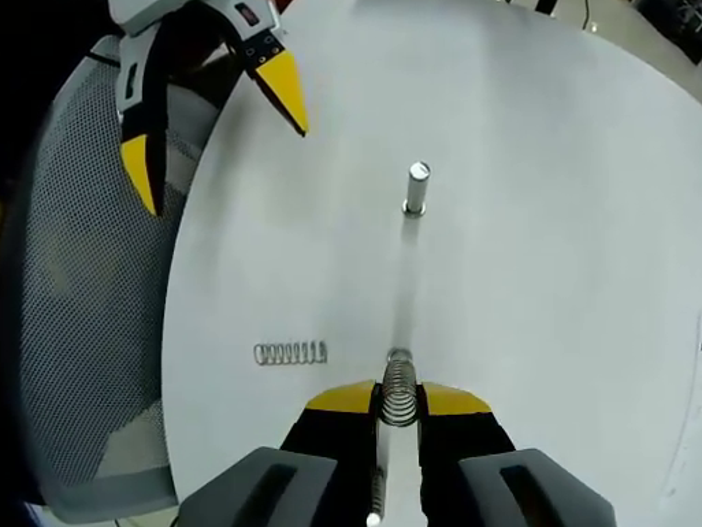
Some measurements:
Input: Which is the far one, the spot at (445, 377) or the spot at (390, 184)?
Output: the spot at (390, 184)
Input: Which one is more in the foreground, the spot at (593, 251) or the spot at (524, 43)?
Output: the spot at (593, 251)
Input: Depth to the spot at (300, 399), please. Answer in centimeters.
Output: approximately 19.4 cm
